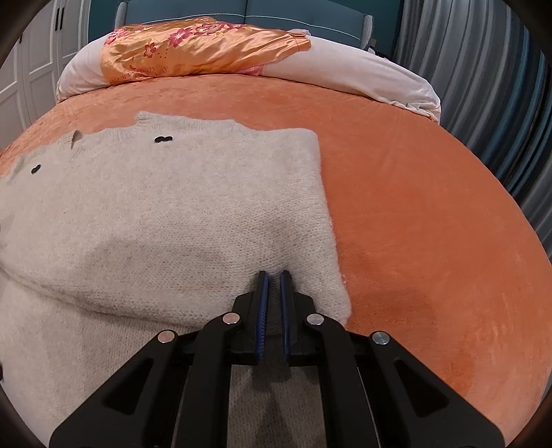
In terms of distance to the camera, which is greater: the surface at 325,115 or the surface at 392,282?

The surface at 325,115.

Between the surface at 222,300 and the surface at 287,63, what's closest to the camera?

The surface at 222,300.

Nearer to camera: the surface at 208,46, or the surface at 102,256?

The surface at 102,256.

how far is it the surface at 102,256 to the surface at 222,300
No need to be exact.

8 centimeters.

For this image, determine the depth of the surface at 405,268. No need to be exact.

13 centimeters.

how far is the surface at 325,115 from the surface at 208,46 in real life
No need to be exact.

47 centimeters.

